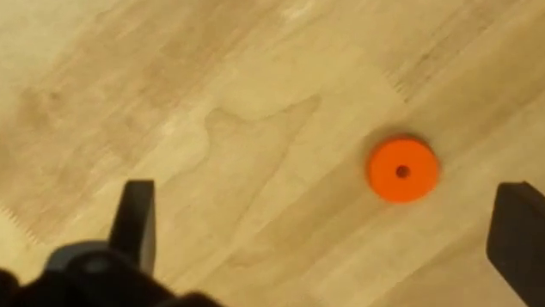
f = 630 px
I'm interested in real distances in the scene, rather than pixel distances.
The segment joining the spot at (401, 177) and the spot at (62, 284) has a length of 26.5 cm.
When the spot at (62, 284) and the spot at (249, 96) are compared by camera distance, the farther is the spot at (249, 96).
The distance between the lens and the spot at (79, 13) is 33.9 cm.
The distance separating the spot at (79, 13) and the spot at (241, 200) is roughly 14.0 cm.
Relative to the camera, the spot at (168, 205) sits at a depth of 36.5 cm.
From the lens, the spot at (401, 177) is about 35.3 cm away.
